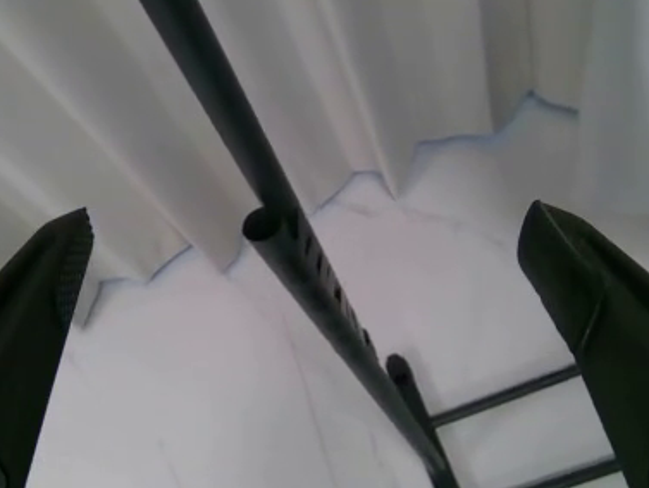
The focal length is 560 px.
From where this photo was taken, how far away is the surface at 55,145 in mm? Roughly is fine. Format: JSON -> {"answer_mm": 959}
Tell me the distance from the viewpoint to the surface at 401,168. (in mm) Roughly is fine. Format: JSON -> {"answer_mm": 1222}
how much deeper in the frame is the surface at 315,0 than the surface at 608,104
(in mm) Roughly is fine. Format: JSON -> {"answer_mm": 266}
At what distance from the camera does the surface at 396,240 appear in mm? Roughly is fine. Format: JSON -> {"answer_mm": 1204}
Give the depth of the surface at 265,426 relative to the camera. (in mm) Roughly is fine. Format: JSON -> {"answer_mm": 1069}
What's the distance to the surface at 606,162 from the camera position in mm? Roughly is fine. Format: JSON -> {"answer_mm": 677}
Estimate how far the surface at 265,426 lies from the surface at 315,0 in the physical scene. (in mm) Roughly is fine. Format: JSON -> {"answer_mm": 763}
